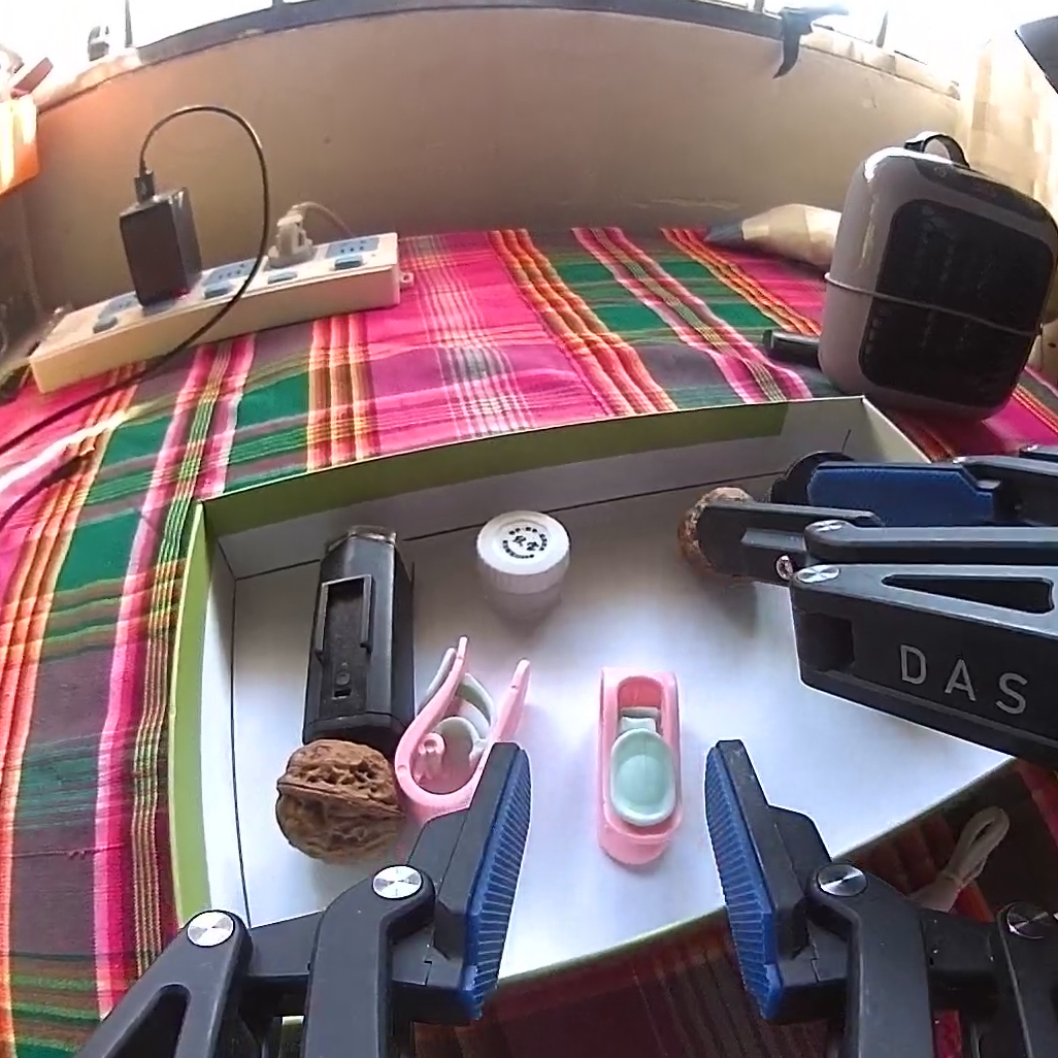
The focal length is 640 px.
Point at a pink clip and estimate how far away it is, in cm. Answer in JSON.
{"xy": [634, 695], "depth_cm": 15.2}
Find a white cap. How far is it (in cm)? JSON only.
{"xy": [520, 546], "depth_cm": 17.8}
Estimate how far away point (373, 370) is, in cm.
26.9
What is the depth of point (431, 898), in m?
0.076
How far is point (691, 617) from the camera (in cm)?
19.1
